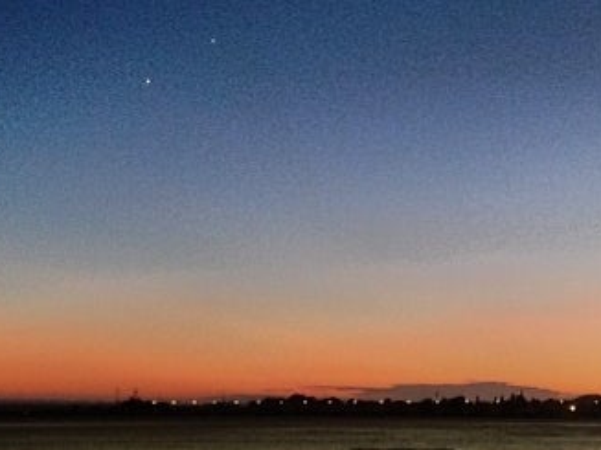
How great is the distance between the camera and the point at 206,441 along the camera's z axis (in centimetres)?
5276

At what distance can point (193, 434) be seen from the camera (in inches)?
2458

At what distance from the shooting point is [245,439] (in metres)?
54.7

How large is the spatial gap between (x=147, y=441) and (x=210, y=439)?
134 inches

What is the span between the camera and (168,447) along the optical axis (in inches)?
1867

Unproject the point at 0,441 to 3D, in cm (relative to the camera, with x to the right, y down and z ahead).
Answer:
(-1231, 892, 5236)

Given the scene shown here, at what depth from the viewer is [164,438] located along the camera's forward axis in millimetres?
57055

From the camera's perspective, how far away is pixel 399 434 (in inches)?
2431

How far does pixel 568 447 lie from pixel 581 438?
39.1 feet

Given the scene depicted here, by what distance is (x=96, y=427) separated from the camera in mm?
77456

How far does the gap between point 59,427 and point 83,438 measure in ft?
69.7

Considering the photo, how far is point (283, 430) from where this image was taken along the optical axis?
2731 inches

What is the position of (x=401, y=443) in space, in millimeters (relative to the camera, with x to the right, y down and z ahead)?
(4031, 8723, 50025)

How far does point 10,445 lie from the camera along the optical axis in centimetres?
4880

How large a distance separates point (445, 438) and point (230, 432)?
14.1 meters

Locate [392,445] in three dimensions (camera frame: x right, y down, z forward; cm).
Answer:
(355, 852, 4845)
